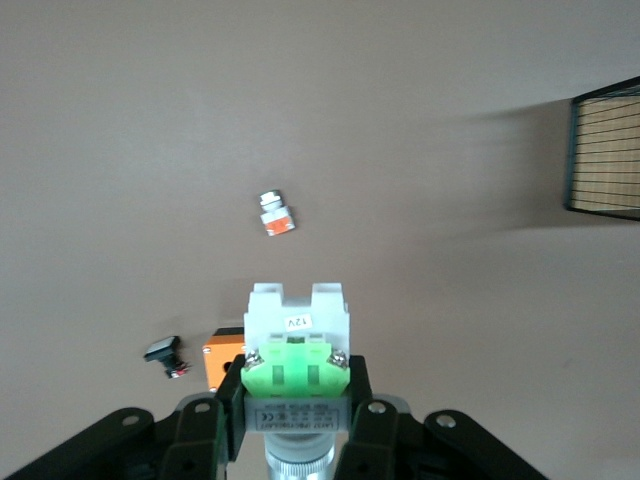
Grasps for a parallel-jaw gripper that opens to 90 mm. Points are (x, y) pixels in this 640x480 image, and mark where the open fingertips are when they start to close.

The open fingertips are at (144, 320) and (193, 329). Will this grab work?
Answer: No

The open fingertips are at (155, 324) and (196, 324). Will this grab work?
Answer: No

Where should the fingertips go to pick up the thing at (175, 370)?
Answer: [[141, 347], [188, 358]]

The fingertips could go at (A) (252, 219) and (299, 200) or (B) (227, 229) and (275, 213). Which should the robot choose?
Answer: A

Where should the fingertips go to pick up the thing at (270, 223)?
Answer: [[258, 219], [294, 204]]

